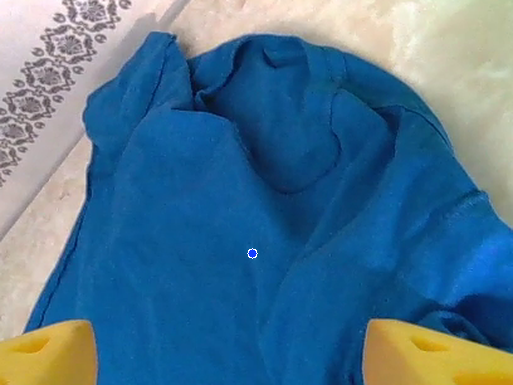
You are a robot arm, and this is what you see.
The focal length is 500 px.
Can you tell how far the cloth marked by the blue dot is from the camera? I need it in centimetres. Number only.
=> 34.8
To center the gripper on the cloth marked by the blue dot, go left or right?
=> right
